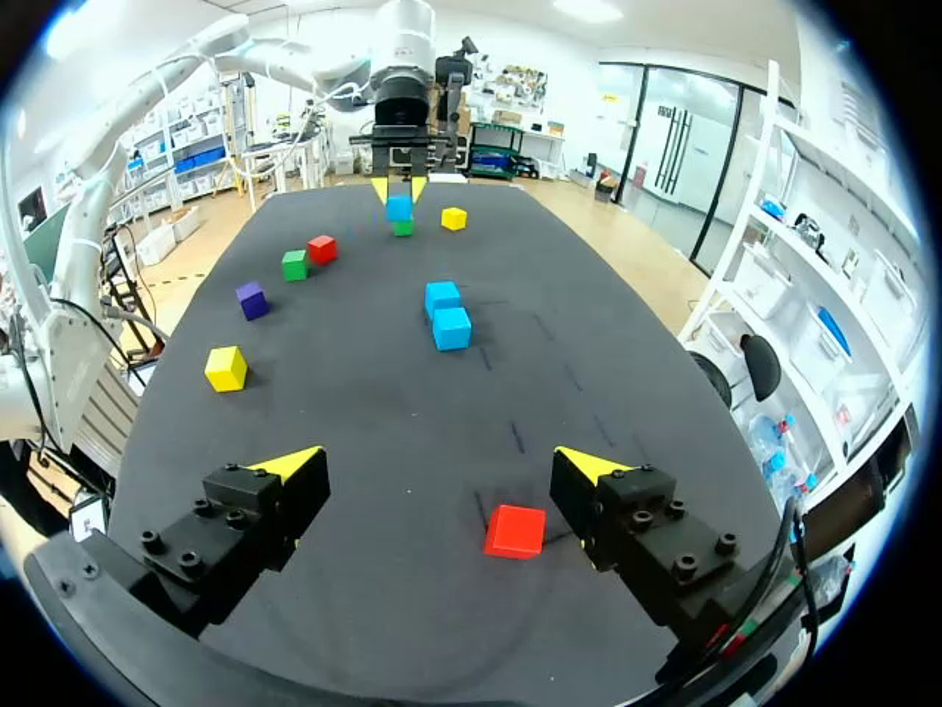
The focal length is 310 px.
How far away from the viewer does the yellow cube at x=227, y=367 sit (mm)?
approximately 221 millimetres
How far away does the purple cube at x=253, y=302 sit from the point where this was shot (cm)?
approximately 30.2 centimetres
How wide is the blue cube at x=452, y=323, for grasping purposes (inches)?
approximately 1.4 inches
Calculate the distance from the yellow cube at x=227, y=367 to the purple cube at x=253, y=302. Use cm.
approximately 11.0 centimetres
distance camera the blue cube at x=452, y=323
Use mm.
approximately 293 millimetres
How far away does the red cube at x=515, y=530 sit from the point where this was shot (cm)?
approximately 15.9 centimetres
